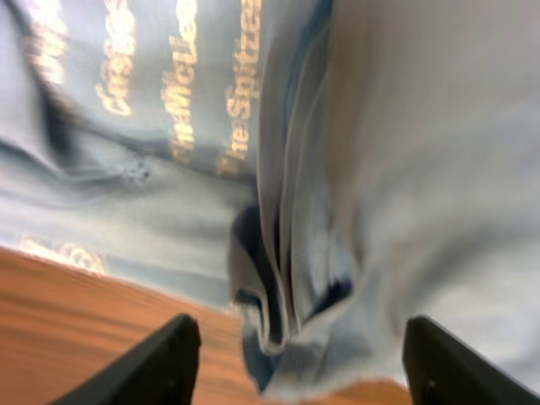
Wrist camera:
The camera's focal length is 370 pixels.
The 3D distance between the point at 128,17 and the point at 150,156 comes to 45 millimeters.
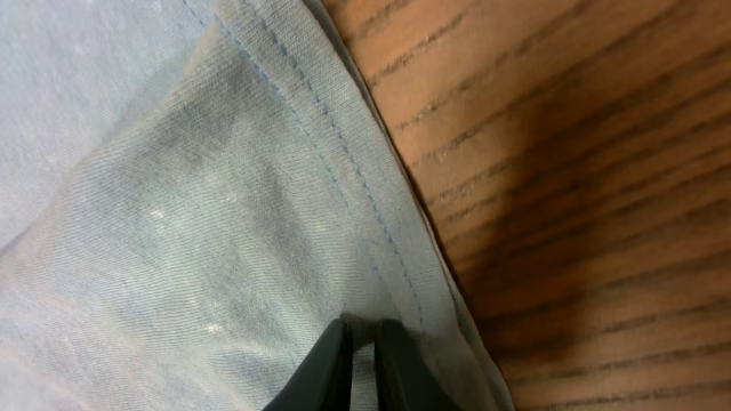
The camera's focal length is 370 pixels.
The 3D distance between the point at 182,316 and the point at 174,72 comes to 71 millimeters.
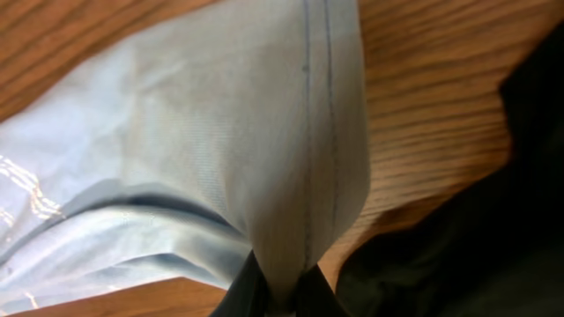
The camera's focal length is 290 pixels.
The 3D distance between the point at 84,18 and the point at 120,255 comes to 170 millimeters.
